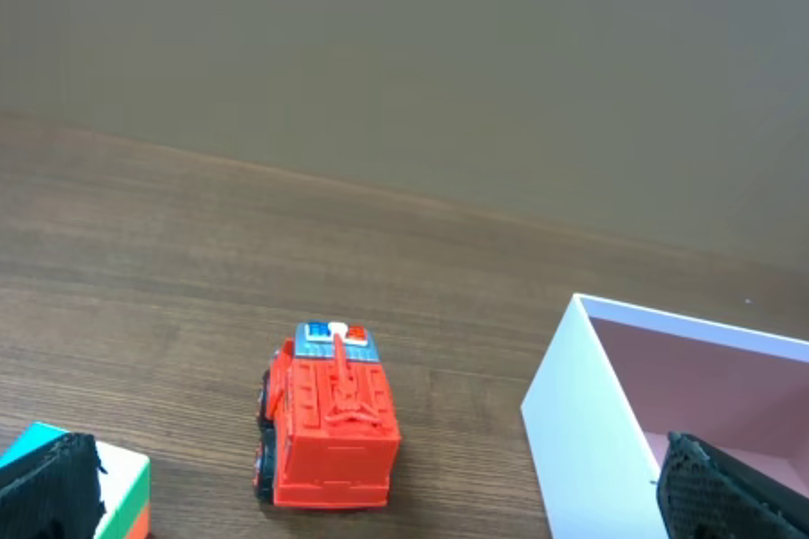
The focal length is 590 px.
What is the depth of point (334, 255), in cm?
48.6
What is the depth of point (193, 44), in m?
0.550
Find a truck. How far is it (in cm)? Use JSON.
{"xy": [328, 419], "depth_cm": 24.3}
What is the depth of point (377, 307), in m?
0.435
